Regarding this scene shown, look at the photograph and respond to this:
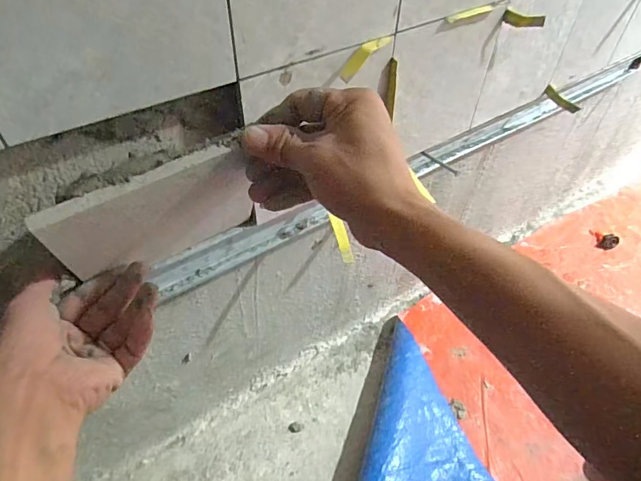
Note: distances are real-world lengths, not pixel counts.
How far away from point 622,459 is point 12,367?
13.10 inches

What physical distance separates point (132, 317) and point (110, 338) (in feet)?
0.078

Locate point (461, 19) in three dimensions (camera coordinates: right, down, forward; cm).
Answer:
(13.2, -20.6, 41.1)

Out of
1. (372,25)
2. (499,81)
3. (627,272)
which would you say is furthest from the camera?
(627,272)

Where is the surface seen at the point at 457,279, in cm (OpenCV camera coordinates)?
(7.7, 2.2, 25.0)

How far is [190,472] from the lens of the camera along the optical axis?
24.78 inches

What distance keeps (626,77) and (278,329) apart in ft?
2.466

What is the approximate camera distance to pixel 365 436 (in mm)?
665

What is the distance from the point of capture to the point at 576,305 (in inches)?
8.52

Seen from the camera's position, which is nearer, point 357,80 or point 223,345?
point 357,80

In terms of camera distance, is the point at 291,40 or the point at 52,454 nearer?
the point at 52,454

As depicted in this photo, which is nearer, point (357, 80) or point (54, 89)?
point (54, 89)

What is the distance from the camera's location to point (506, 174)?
763 mm

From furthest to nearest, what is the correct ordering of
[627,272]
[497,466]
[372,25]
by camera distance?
[627,272] > [497,466] > [372,25]

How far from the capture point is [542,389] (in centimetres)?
23.4

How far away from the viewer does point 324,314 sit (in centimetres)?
68.7

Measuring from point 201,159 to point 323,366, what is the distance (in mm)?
546

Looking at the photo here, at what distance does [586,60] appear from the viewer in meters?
0.622

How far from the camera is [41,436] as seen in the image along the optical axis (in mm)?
251

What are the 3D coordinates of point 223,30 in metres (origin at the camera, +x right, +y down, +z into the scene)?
(-0.064, -0.137, 0.289)

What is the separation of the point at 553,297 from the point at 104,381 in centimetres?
27.4

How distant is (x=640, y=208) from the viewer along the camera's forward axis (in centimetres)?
105.6

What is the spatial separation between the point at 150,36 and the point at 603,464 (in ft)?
1.124
